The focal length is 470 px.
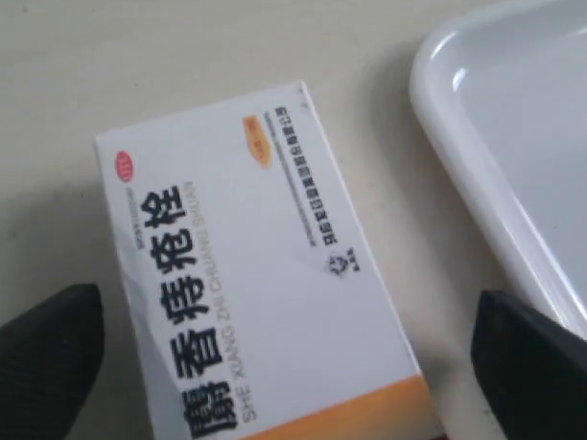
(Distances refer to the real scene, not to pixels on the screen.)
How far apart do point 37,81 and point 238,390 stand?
0.129 m

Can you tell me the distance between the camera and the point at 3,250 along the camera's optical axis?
14.0cm

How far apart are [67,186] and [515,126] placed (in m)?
0.145

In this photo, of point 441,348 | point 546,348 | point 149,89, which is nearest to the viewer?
point 546,348

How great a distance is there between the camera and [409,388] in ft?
0.304

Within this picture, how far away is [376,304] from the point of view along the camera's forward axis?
9.7 centimetres

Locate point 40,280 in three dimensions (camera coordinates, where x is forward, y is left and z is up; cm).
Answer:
(13.7, 7.2, -1.7)

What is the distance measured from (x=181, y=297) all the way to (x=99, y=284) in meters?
0.052

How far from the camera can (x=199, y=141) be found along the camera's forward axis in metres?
0.107

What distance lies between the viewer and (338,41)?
0.547ft

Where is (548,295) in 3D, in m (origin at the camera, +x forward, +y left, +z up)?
(0.132, -0.069, -0.021)

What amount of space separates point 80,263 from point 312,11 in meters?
0.117

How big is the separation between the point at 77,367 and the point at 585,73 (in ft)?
0.587

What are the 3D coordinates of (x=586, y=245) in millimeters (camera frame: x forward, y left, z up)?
(143, -87, -8)

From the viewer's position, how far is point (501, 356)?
0.109m

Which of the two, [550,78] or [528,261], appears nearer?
[528,261]

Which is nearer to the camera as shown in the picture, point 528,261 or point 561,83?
point 528,261

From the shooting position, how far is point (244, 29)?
0.168 metres

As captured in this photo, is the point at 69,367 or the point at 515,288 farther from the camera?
the point at 515,288

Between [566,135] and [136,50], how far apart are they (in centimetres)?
14.8

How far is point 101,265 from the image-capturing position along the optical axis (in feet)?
0.455

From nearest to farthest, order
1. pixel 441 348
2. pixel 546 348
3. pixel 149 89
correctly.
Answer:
pixel 546 348
pixel 441 348
pixel 149 89

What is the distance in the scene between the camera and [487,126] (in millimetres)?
155
